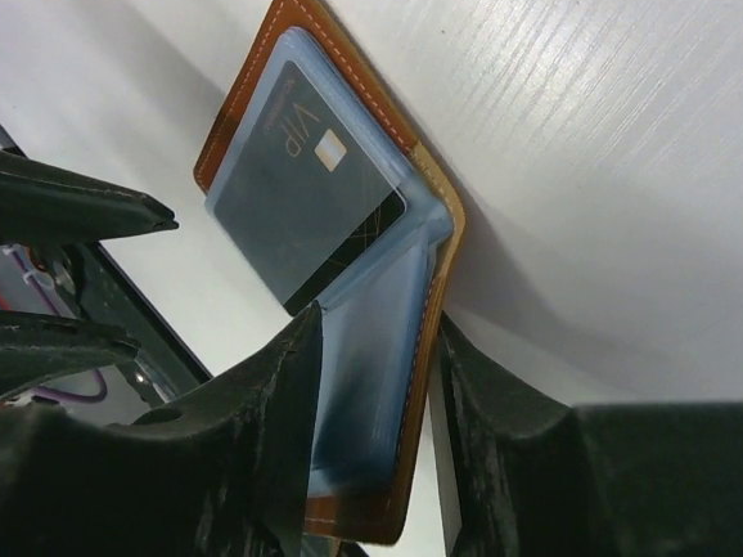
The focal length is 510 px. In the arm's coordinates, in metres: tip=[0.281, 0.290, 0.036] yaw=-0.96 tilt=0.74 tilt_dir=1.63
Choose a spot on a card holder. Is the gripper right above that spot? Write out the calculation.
Card holder: at (372, 517)
Spot straight below the gripper: (373, 317)
Error right in the picture ≈ 0.029 m
Error up in the picture ≈ -0.024 m
Picture right, in the arm's axes = (cos(yaw), sin(yaw)) = (cos(-0.96), sin(-0.96)) = (0.574, -0.819)
Picture up, in the arm's axes = (-sin(yaw), cos(yaw)) = (0.819, 0.574)
Move = error right × picture right + error up × picture up = 0.029 × (0.574, -0.819) + (-0.024) × (0.819, 0.574) = (-0.003, -0.038) m
New position = tip + move = (0.281, 0.290) + (-0.003, -0.038) = (0.278, 0.252) m
Length of the move = √((-0.003)² + (-0.038)²) = 0.038 m
Lined up (within 0.02 m)? 0.038 ≥ 0.02, so no
